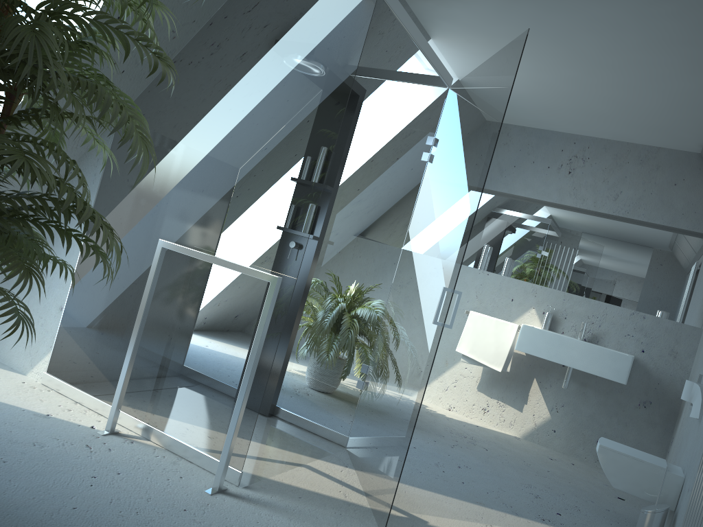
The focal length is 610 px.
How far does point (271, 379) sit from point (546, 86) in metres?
2.66

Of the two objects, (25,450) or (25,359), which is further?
(25,359)

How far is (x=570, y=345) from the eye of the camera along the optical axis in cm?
444

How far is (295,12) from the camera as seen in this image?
2.60 metres

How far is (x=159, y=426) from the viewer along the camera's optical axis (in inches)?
104

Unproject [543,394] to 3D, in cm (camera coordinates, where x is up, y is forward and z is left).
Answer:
(-105, 486, -153)

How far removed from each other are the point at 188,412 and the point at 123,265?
0.77 metres

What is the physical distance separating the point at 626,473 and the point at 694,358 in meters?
1.60

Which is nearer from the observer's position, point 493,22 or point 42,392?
point 42,392

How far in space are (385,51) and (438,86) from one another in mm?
560

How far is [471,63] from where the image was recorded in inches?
162

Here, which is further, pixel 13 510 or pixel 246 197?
pixel 246 197

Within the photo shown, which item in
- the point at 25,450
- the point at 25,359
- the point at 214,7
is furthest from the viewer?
the point at 25,359

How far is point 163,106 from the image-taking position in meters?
2.86

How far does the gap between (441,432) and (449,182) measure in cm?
218

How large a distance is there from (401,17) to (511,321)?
3.06 metres

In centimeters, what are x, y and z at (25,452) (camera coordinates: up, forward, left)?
(-69, 222, 119)

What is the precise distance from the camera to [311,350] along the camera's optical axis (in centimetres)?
351

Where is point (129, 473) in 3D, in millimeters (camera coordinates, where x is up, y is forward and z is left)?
(-789, 2289, 835)

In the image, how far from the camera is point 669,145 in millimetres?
4607

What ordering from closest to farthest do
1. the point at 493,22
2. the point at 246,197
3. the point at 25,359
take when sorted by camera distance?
the point at 246,197 < the point at 25,359 < the point at 493,22

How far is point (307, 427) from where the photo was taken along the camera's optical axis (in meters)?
3.46

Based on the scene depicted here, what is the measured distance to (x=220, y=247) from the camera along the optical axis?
2621mm
